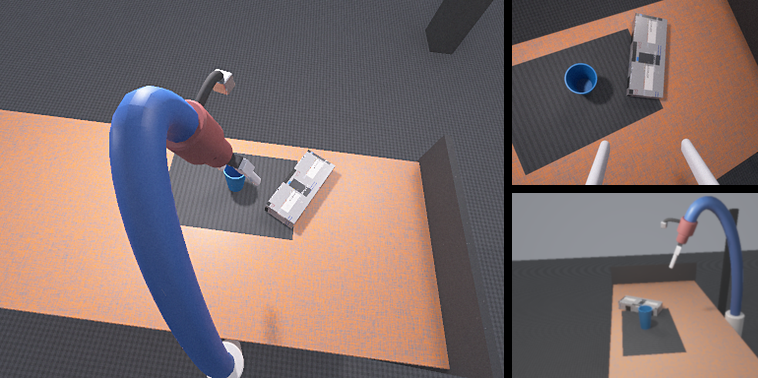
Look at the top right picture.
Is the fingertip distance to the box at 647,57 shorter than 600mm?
Yes
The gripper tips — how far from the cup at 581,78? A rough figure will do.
341mm
